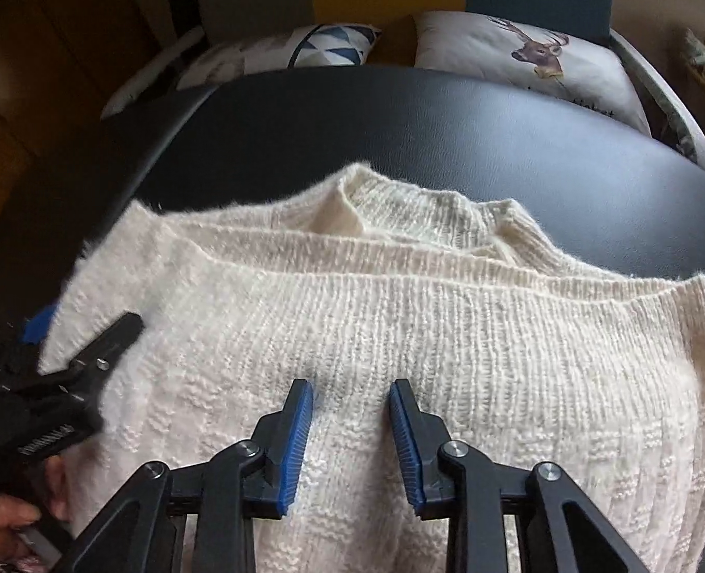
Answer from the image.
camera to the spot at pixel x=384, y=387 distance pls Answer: 12.4 centimeters
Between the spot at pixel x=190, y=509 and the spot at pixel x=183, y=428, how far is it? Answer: 6.6 centimeters
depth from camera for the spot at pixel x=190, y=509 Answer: 5.9 centimeters
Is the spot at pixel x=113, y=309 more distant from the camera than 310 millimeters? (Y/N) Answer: N
